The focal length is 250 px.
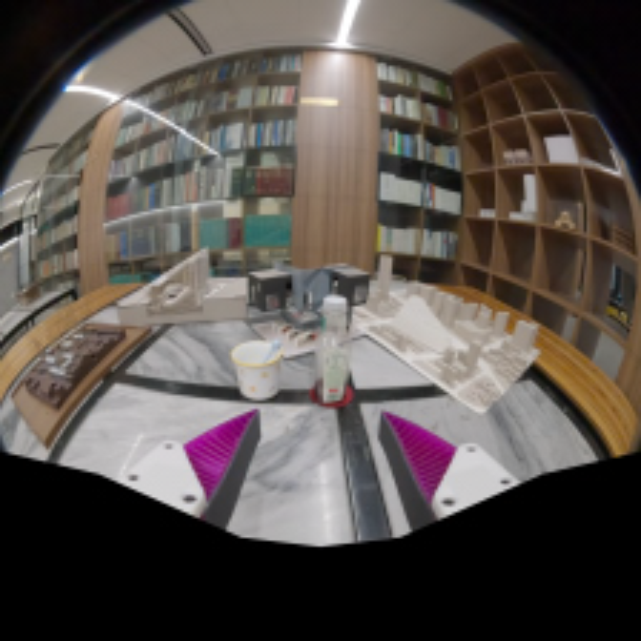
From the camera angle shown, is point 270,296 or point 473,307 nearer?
point 270,296

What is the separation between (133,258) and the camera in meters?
2.079

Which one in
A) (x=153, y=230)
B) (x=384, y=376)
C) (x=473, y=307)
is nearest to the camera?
(x=384, y=376)

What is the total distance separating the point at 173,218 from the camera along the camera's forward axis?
1.999 meters

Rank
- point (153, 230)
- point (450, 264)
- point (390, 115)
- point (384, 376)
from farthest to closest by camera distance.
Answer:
point (450, 264)
point (153, 230)
point (390, 115)
point (384, 376)

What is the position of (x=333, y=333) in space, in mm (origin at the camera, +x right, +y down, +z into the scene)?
(21, 23, 416)

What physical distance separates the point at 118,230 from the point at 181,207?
939 millimetres

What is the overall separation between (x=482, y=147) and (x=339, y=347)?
9.487 feet

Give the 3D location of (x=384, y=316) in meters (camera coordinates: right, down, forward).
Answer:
(0.244, -0.013, 0.935)

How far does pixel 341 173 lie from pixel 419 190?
2.503 feet

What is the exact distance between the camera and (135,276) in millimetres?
2179

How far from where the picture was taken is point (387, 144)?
1865 millimetres

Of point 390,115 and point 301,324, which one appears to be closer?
point 301,324

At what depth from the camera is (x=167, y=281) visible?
812 mm

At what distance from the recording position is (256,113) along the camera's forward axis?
5.491 ft

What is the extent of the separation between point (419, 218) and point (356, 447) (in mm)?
2434

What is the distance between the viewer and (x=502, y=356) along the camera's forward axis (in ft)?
2.063

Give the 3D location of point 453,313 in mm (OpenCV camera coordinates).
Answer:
(508, -24, 865)

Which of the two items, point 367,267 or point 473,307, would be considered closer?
point 473,307

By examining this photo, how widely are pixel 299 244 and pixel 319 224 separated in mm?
257

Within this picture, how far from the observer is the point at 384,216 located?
2.490 m

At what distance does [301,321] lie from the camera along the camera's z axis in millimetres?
672

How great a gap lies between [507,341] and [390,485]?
711 millimetres
